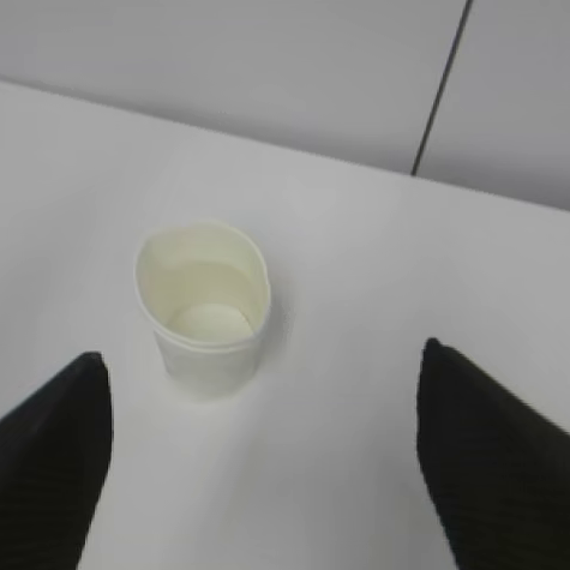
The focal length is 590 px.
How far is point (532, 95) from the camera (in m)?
0.399
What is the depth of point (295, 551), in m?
0.293
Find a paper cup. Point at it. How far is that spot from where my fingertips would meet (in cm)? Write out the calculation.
Where the fingertips would meet: at (264, 386), depth ≈ 12.1 cm
Paper cup: at (199, 273), depth ≈ 33.8 cm
Ahead = object depth - fingertip depth = 33.8 - 12.1 = 21.7 cm
Right of the fingertips ≈ -3.9 cm
Down from the fingertips ≈ -1.9 cm
Straight-line distance = √(ahead² + right² + down²) = √(21.7² + (-3.9)² + (-1.9)²) = 22.1 cm
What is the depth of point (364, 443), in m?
0.327
